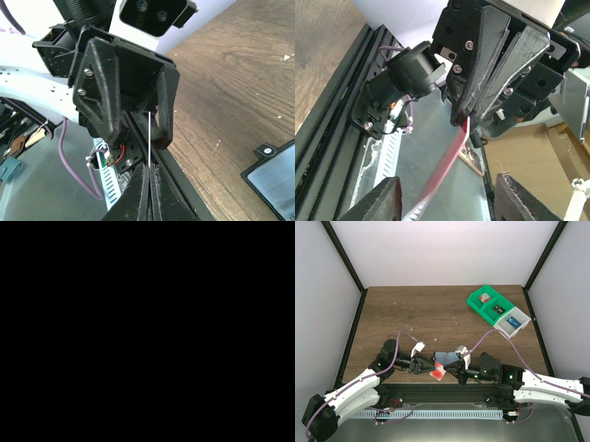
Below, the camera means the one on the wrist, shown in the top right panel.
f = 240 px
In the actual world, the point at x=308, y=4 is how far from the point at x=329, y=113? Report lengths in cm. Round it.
24 cm
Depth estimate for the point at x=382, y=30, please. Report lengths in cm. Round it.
68 cm
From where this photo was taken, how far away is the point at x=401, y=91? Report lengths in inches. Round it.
17 in
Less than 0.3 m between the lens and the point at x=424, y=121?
No
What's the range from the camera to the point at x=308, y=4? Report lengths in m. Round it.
0.45 m
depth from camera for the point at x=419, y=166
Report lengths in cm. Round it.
50 cm
